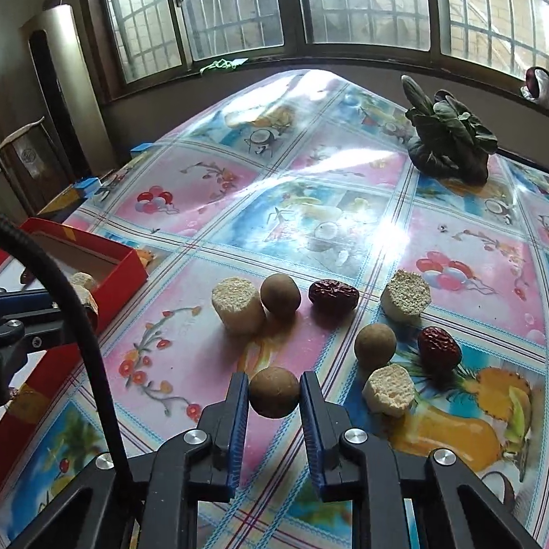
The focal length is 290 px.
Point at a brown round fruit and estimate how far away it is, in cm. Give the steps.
Position in the image: (275, 388)
Edge pixels: (274, 366), (274, 418)
Span in the image = 418 - 366 = 52 px
Actual span ≈ 2.1 cm
Distance = focal length * actual span / span in the image = 290 * 2.1 / 52 = 11.7 cm
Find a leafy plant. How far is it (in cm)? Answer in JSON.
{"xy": [454, 144], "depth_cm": 26.2}
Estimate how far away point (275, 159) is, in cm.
31.9
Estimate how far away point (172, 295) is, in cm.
20.6
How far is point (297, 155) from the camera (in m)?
0.323
